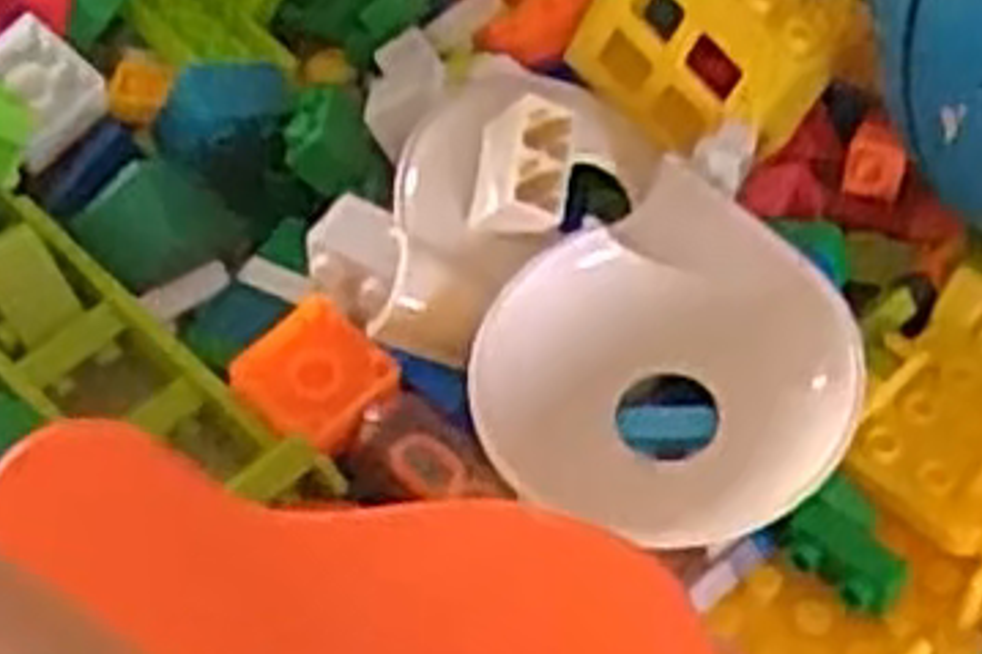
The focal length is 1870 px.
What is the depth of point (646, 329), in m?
0.452
